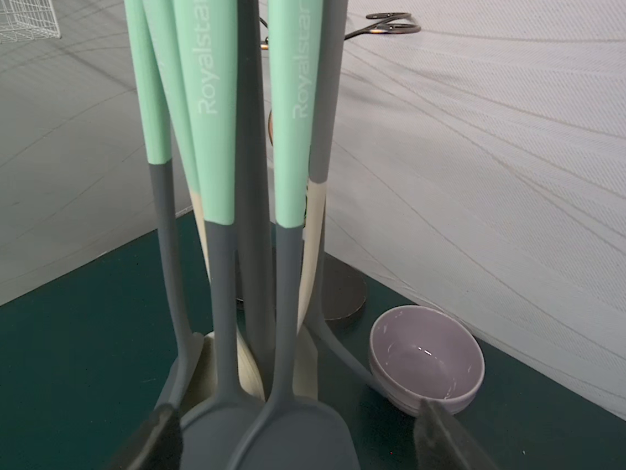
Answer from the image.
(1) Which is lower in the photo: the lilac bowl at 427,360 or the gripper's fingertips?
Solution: In the photo, the gripper's fingertips appear lower than the lilac bowl at 427,360.
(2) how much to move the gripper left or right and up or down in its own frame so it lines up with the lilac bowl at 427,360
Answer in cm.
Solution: The gripper should go 15 cm to the right and 25 cm down.
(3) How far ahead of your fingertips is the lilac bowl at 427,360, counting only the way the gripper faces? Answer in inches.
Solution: The lilac bowl at 427,360: 10 in.
